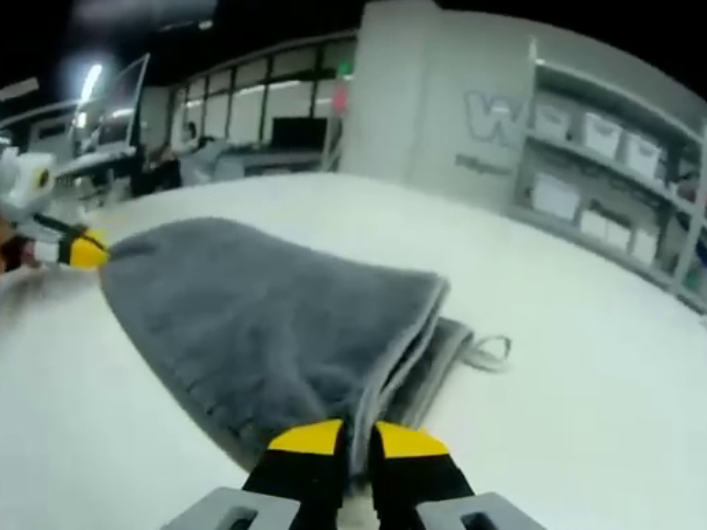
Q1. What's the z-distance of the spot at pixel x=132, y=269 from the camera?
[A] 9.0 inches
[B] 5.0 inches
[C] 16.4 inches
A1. [A]

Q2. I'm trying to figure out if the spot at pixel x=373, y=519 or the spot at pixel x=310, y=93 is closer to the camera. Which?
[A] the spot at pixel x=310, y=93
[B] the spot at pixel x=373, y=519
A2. [B]

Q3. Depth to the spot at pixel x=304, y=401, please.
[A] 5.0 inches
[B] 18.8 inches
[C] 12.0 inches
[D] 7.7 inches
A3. [A]

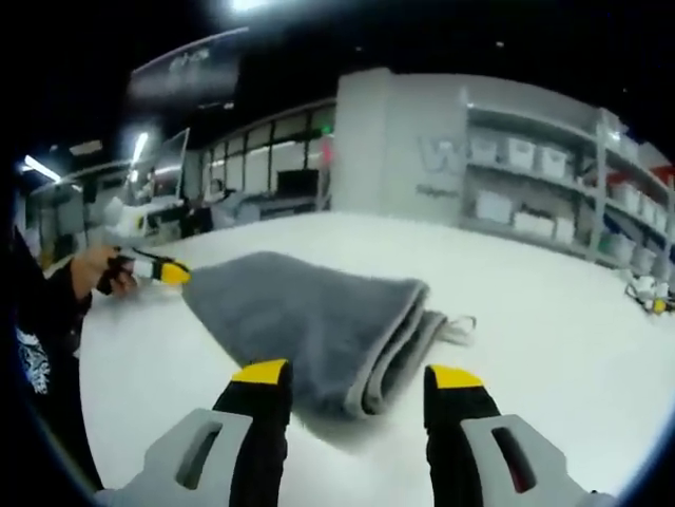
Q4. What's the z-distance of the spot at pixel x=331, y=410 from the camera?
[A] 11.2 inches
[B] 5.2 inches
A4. [B]

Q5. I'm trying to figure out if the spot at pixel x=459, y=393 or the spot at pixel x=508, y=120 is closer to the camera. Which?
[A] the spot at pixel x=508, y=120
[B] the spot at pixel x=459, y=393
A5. [B]

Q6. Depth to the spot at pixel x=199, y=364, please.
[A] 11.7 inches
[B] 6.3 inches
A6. [B]

